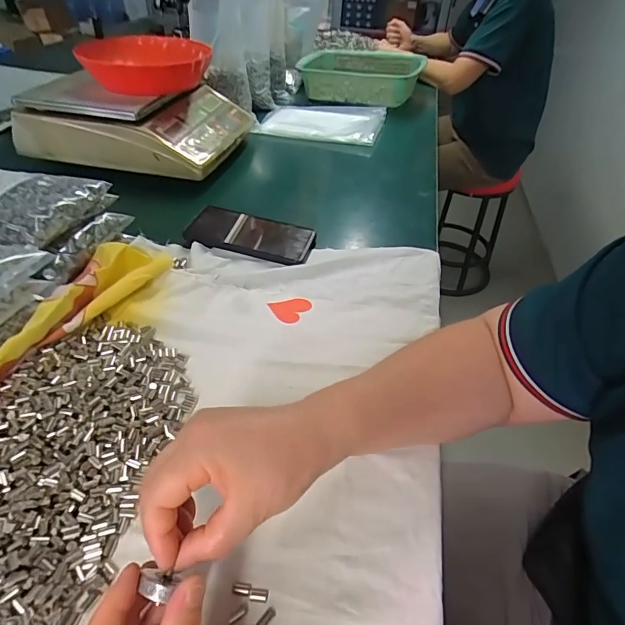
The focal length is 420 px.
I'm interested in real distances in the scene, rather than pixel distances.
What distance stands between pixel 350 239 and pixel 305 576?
0.403 meters

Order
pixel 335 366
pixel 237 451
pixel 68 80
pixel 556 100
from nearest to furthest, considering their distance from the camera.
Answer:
pixel 237 451 → pixel 335 366 → pixel 68 80 → pixel 556 100

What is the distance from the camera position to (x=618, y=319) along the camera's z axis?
235mm

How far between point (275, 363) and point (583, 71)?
144.5 cm

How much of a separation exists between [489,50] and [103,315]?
110.4 centimetres

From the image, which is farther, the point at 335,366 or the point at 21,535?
the point at 335,366

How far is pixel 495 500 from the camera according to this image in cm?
43.8

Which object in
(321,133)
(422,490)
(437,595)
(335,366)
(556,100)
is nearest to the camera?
(437,595)

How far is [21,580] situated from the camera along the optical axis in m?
0.256

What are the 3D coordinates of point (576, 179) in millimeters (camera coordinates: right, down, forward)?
(933, -471, 1488)

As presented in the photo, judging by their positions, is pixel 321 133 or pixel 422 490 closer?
pixel 422 490

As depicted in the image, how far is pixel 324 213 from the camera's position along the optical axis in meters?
0.670

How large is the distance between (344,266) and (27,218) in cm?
33.6

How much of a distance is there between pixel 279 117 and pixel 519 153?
0.829 m

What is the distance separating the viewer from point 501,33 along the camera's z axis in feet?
3.389

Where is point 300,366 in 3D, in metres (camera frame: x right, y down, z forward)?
(-0.012, 0.052, 0.402)

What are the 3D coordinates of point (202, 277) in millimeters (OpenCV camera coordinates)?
(-126, -39, 481)

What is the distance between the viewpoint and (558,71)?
48.29 inches

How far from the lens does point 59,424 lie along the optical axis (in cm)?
32.8

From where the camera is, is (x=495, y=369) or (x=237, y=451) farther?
(x=495, y=369)

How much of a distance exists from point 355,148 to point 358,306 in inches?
19.05

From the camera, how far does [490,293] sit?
7.186 ft

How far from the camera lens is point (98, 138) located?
64.1cm
